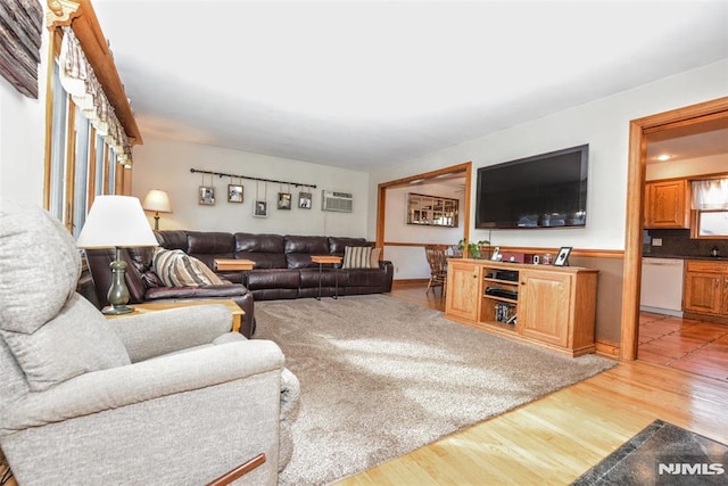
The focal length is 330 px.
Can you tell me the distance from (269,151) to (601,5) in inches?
184

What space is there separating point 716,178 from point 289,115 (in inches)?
226

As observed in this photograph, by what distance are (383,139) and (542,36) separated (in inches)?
100

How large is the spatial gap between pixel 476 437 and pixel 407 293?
4.29m

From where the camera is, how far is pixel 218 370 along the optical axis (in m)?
0.87

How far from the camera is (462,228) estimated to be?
7.80 m

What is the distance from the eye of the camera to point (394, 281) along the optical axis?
22.4 feet

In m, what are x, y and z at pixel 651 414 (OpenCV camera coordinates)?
(1.61, 0.96, 1.85)

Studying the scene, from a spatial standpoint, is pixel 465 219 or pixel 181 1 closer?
pixel 181 1

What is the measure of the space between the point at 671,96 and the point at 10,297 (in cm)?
395

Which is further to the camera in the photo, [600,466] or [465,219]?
[465,219]

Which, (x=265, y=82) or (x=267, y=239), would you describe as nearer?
(x=265, y=82)

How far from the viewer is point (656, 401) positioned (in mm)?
2014

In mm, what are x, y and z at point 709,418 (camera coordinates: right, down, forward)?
(1909, 969, 1826)

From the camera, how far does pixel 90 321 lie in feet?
3.19

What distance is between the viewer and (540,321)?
299cm

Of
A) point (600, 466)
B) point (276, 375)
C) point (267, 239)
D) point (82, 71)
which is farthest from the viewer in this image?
point (267, 239)

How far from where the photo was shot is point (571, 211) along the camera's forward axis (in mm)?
3146

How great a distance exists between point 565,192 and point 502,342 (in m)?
1.56

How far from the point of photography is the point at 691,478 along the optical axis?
1353mm

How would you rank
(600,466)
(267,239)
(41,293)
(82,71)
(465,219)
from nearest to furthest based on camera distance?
1. (41,293)
2. (600,466)
3. (82,71)
4. (465,219)
5. (267,239)

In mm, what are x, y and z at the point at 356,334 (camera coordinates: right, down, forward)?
(-71, 871, 3162)

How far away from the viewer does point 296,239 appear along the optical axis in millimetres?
5652
